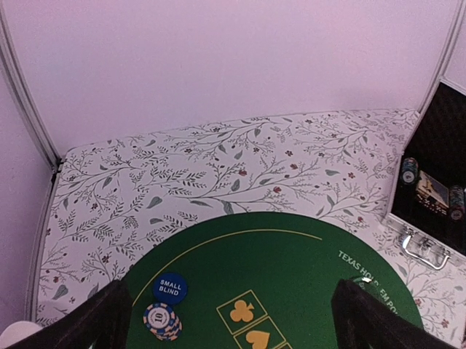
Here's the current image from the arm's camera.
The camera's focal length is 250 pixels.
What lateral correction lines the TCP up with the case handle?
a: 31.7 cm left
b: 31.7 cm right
b
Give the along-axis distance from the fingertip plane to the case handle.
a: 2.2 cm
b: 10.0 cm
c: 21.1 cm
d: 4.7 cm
c
